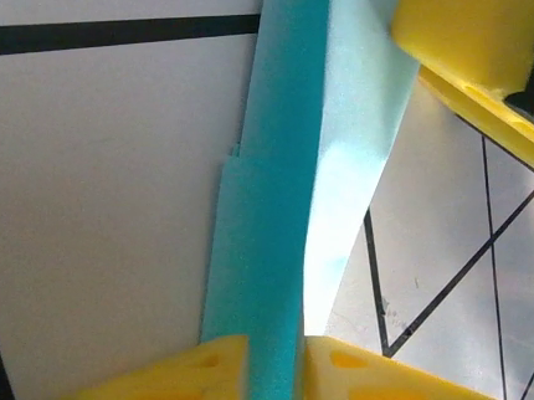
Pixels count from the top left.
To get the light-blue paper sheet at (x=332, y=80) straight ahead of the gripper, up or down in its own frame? up
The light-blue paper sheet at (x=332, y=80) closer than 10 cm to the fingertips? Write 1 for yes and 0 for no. 1
